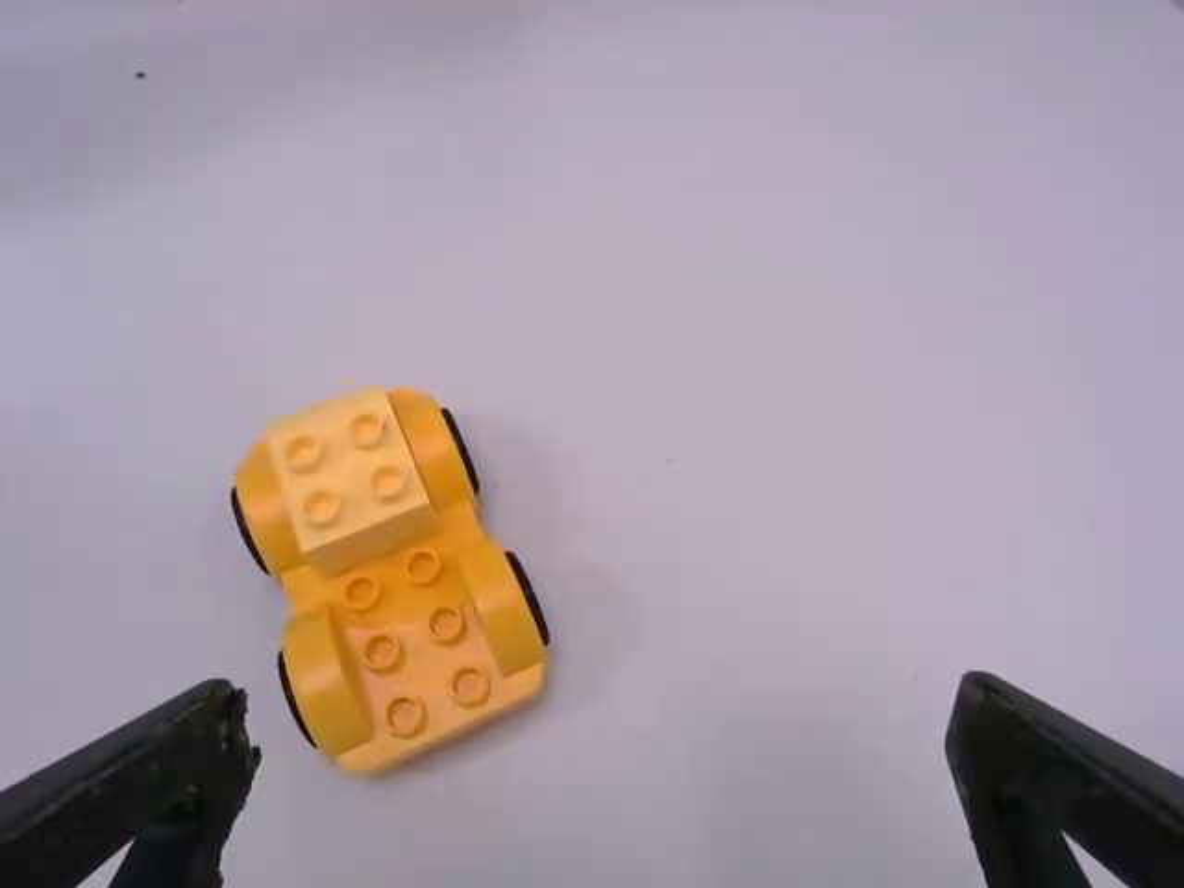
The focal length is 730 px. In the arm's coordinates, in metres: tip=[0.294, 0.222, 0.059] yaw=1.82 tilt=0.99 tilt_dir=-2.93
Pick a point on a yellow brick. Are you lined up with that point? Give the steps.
Yellow brick: pixel (352, 485)
Where the gripper would land, going straight down: (582, 792)
Error right in the image ~ -0.057 m
Error up in the image ~ 0.063 m
Image right, in the arm's axes = (cos(yaw), sin(yaw)) = (cos(1.82), sin(1.82)) = (-0.247, 0.969)
Image up, in the arm's axes = (-sin(yaw), cos(yaw)) = (-0.969, -0.247)
Move = error right * image right + error up * image up = -0.057 * (-0.247, 0.969) + 0.063 * (-0.969, -0.247) = (-0.047, -0.071) m
Target = tip + move = (0.294, 0.222) + (-0.047, -0.071) = (0.247, 0.151) m
Length of the move = sqrt((-0.047)**2 + (-0.071)**2) = 0.085 m
Lined up (within 0.02 m)? 0.085 >= 0.02, so no
